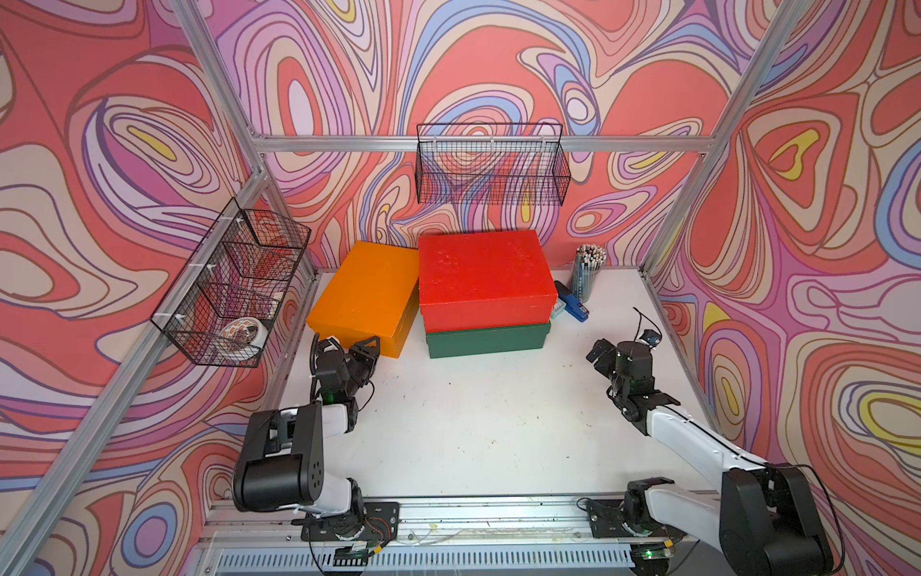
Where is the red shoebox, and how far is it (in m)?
(465, 279), 0.887 m
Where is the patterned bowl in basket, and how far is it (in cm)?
(239, 340), 71.1 cm
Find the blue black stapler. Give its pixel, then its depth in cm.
(571, 303), 109.3 cm
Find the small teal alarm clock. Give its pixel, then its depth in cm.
(560, 306), 109.3 cm
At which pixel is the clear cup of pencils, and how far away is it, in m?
(590, 258), 1.007 m
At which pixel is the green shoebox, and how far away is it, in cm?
(533, 337), 94.3 cm
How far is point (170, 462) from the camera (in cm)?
66.9
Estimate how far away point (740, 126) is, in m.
0.85
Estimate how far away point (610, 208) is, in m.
1.09
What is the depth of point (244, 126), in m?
0.86
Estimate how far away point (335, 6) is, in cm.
72.3
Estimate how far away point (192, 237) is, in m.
0.72
